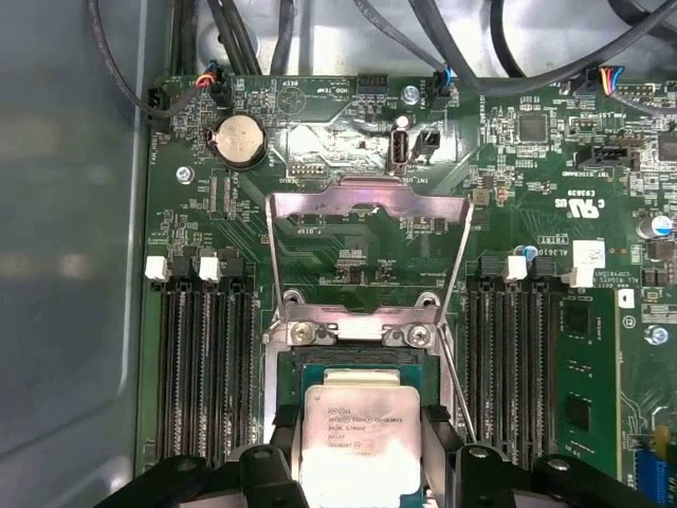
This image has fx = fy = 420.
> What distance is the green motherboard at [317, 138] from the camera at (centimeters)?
17.7
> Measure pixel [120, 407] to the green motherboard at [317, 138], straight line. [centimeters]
13.3
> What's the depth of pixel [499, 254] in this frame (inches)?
6.8
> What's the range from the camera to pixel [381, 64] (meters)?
0.192
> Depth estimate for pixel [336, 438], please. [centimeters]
15.4
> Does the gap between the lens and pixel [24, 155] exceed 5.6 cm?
Yes.
